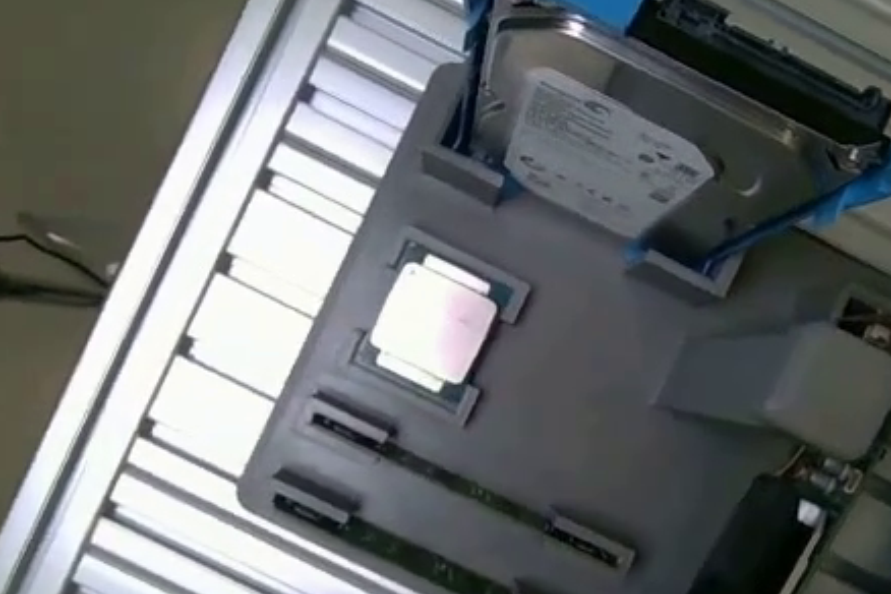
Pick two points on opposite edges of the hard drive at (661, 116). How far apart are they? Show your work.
Physical size: about 9.6 cm
Opposite edges: (488, 33), (820, 193)
Size in the image = sqrt((820 - 488)^2 + (193 - 33)^2) = 369 px
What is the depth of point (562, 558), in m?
0.340
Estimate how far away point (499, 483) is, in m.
0.339
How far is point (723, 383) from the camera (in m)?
0.254
